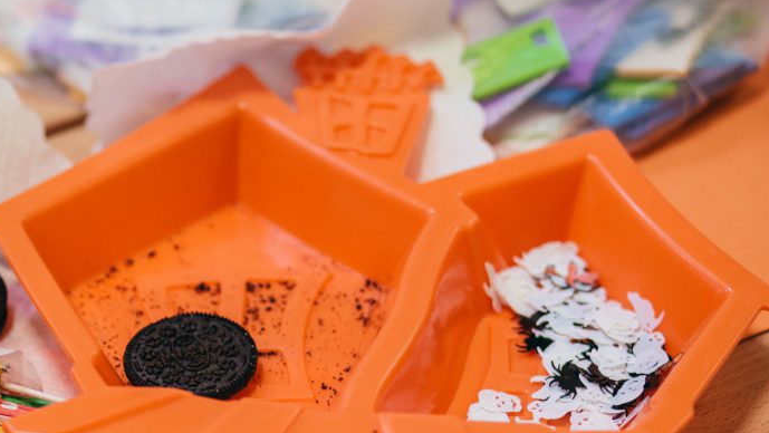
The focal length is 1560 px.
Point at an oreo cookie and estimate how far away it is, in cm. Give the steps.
Location: (192, 355)
Endpoints: (123, 354), (257, 357)
Span in the image = √((257 - 123)² + (357 - 354)²) = 134 px
Physical span ≈ 4.5 cm
Distance = focal length · physical span / span in the image = 1560 · 4.5 / 134 = 52.4 cm
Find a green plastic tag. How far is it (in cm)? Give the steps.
Location: (516, 57)
Endpoints: (473, 75), (561, 38)
Span in the image = √((561 - 473)² + (75 - 38)²) = 95 px
Physical span ≈ 3.8 cm
Distance = focal length · physical span / span in the image = 1560 · 3.8 / 95 = 62.4 cm
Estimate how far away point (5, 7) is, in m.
0.675
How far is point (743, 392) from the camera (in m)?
0.526
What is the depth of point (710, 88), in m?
0.619
